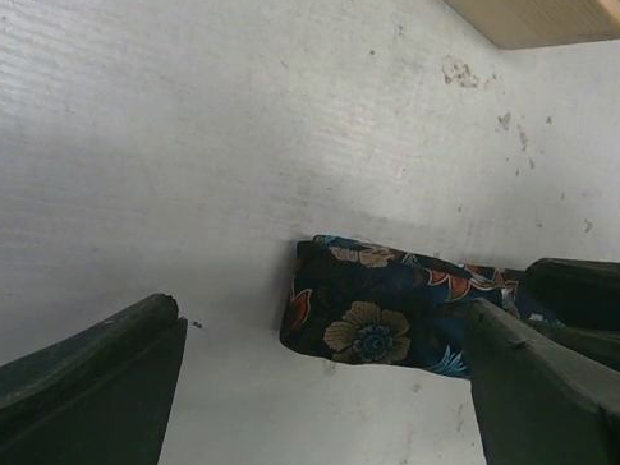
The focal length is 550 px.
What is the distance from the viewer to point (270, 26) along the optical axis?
17.0cm

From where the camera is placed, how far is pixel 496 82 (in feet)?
0.757

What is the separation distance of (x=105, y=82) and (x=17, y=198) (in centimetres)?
3.7

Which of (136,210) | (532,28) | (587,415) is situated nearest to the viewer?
(587,415)

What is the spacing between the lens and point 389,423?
23.0 cm

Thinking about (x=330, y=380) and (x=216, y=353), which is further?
(x=330, y=380)

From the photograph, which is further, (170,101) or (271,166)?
(271,166)

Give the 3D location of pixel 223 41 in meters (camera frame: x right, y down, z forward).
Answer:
(-0.025, -0.055, 0.163)

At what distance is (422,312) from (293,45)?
93 millimetres

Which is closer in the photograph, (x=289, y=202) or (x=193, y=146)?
(x=193, y=146)

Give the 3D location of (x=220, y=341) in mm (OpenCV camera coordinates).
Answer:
(-29, 35, 180)

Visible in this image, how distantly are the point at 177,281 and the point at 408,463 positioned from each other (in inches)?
5.58

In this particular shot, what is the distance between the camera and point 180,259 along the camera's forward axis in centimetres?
16.8

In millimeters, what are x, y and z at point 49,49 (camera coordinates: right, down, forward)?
(-64, -45, 139)

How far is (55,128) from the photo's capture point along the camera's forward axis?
143 mm

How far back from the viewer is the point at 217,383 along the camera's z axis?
18.1 cm

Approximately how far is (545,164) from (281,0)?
0.155 meters

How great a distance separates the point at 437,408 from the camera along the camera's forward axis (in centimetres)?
24.6

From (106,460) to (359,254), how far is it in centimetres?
8.8

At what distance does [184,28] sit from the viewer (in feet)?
0.513

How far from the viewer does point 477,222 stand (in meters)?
0.239

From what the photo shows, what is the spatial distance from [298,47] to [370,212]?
0.064m

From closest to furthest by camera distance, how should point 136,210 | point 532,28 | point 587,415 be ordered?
point 587,415, point 136,210, point 532,28
